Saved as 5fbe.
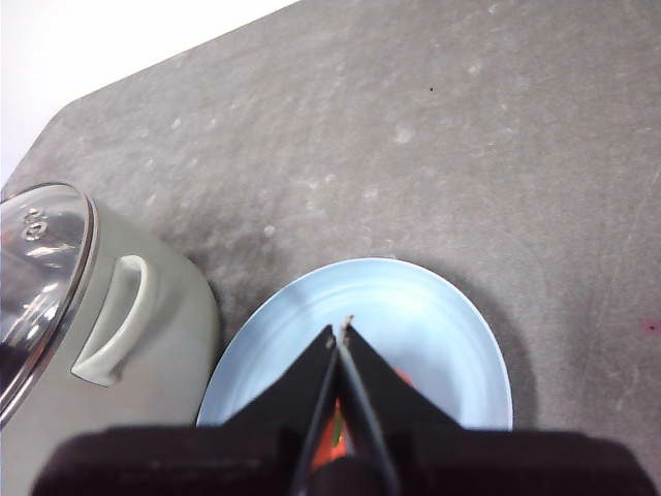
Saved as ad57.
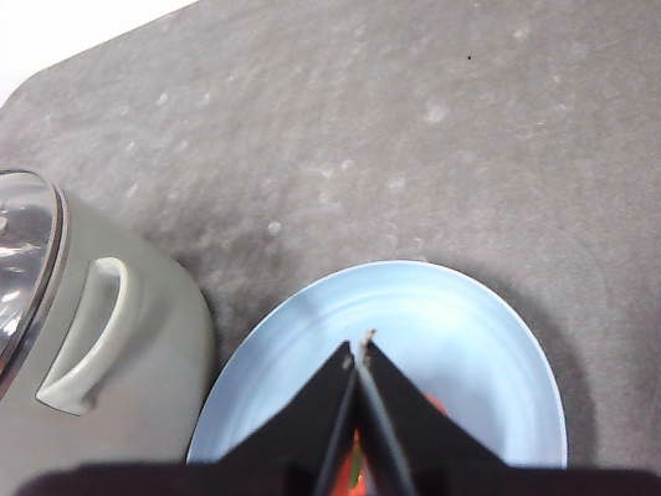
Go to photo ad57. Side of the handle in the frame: left.
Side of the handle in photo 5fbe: left.
